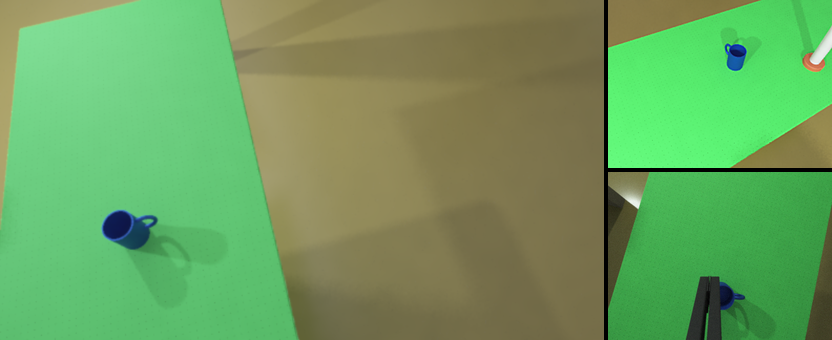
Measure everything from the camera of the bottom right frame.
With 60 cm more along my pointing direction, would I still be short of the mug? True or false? false
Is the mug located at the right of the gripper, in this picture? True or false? true
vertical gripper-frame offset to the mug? down by 21.1 cm
